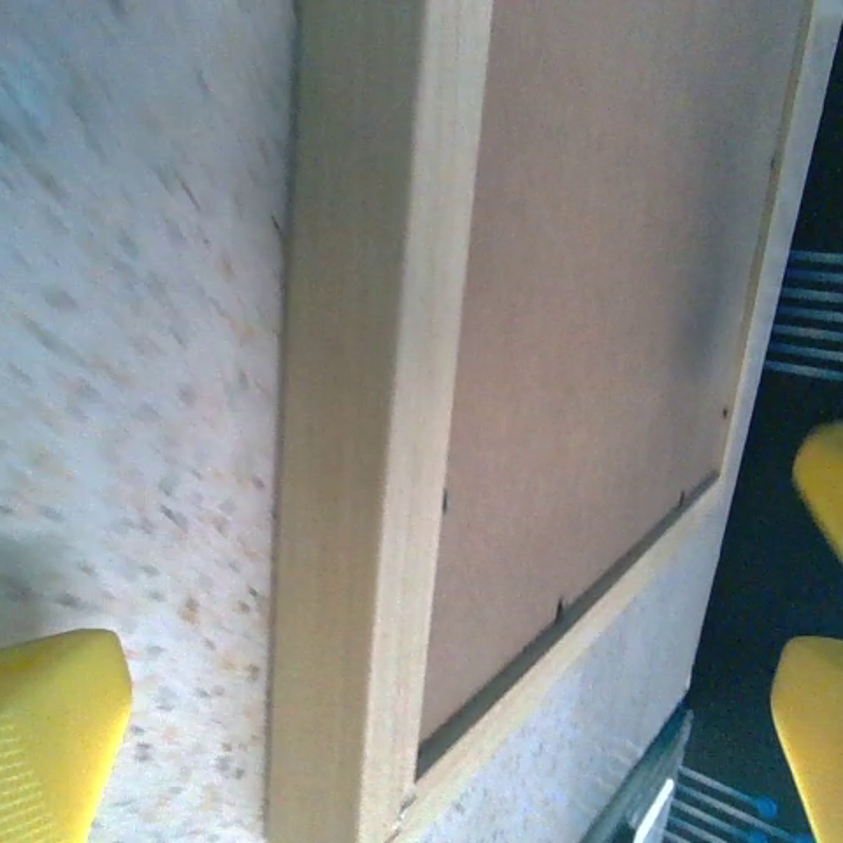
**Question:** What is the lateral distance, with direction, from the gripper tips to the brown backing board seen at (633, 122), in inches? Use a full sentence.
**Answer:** The horizontal offset in the image from the tool tip to the brown backing board seen at (633, 122) is 2.1 in right.

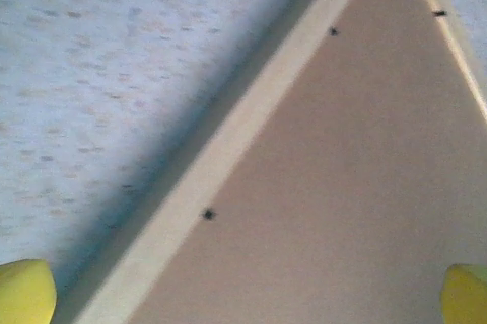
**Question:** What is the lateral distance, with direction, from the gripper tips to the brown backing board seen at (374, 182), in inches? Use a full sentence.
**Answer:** The horizontal offset in the image from the tool tip to the brown backing board seen at (374, 182) is 3.6 in right.

